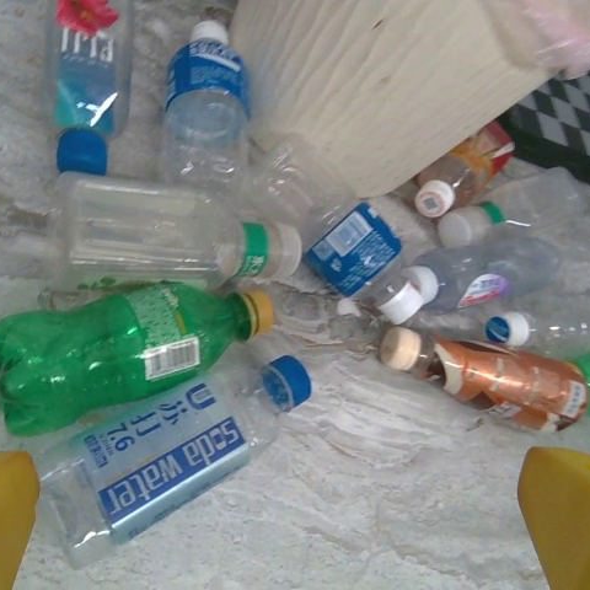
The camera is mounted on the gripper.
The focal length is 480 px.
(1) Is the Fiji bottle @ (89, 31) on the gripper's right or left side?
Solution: Left
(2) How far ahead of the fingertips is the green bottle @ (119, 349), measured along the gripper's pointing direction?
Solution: ~13.9 centimeters
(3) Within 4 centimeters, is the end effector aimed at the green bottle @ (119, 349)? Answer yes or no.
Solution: No
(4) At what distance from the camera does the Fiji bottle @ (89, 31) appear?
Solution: ~31.5 centimeters
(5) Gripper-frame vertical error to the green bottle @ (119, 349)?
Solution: Down 5.8 centimeters
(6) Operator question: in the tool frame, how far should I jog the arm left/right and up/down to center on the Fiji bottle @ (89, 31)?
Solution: Left 12.4 centimeters, then up 9.3 centimeters
